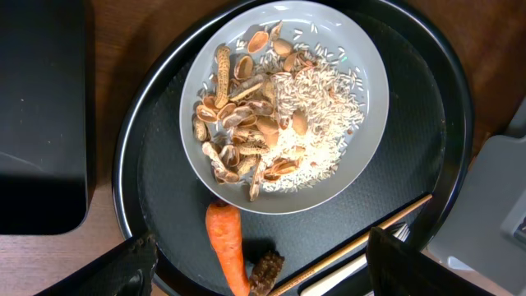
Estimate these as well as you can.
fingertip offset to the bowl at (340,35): Right: 0.06 m / up: 0.06 m / forward: 0.17 m
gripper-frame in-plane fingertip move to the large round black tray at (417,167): Right: 0.18 m / down: 0.08 m
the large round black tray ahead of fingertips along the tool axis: 0.19 m
